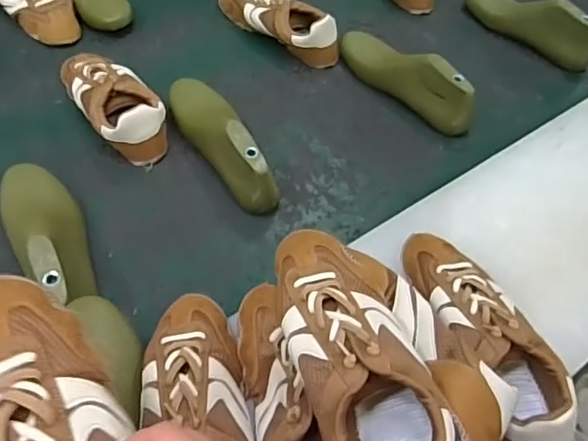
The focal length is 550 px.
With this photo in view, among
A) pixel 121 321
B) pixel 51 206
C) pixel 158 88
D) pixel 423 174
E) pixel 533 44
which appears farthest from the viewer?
pixel 533 44

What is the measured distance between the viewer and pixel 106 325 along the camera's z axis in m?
0.519

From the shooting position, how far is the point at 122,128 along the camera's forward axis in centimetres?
69.8

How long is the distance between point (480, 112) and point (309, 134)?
0.263m

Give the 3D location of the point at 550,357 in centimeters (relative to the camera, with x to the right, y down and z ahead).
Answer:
(23.0, 12.3, 50.4)

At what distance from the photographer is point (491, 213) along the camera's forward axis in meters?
0.674

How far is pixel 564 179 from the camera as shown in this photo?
71.3 centimetres

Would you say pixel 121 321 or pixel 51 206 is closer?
pixel 121 321

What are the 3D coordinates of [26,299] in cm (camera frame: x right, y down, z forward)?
(-17.5, 5.1, 36.1)

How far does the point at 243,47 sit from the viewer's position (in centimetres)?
89.0

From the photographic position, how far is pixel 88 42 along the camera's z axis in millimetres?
876

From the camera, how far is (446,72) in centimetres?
74.9

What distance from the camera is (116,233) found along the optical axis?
67.8 centimetres

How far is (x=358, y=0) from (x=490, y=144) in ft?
1.332

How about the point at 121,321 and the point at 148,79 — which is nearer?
the point at 121,321

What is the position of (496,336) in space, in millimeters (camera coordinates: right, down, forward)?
(181, 103, 500)

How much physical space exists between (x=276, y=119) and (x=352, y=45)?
0.568 ft

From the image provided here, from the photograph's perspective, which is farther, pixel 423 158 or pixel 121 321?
pixel 423 158

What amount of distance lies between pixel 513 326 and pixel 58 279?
1.423 ft

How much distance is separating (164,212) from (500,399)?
443 millimetres

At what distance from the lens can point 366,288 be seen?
0.475 meters

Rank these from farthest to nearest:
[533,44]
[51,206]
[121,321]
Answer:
1. [533,44]
2. [51,206]
3. [121,321]

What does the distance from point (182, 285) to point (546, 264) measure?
1.380ft
